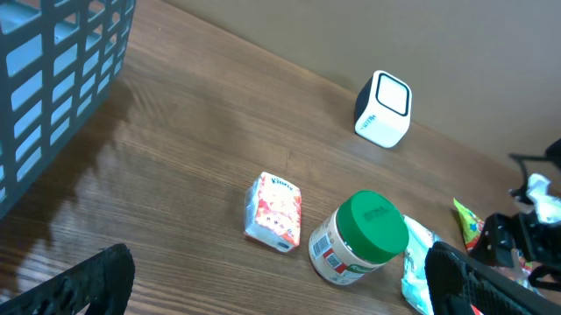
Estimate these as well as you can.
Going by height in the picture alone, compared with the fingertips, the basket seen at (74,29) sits higher.
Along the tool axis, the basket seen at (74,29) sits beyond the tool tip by 0.124 m.
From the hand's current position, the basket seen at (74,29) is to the left.
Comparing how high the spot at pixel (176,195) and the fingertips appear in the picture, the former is higher.
